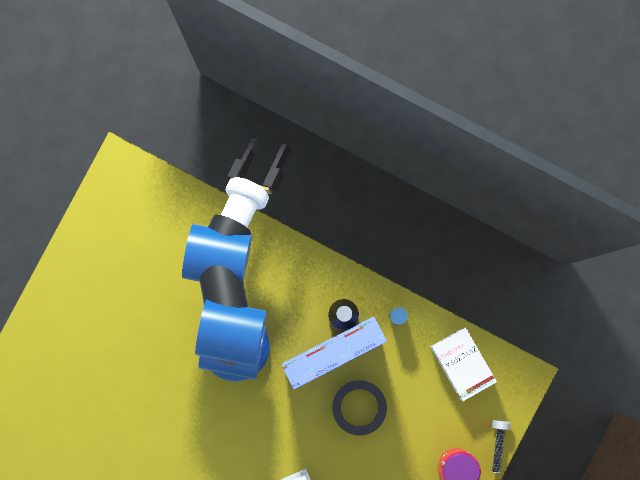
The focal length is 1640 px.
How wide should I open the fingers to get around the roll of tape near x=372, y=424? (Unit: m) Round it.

The roll of tape near x=372, y=424 is roughly 0.1 m across.

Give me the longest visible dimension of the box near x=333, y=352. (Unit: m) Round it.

The physical length of the box near x=333, y=352 comes to roughly 0.2 m.

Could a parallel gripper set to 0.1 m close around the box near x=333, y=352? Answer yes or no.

Yes

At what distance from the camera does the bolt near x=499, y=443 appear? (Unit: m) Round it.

The range from the camera to the bolt near x=499, y=443 is 3.3 m.

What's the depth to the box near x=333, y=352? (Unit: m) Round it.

By my estimate, the box near x=333, y=352 is 3.1 m from the camera.

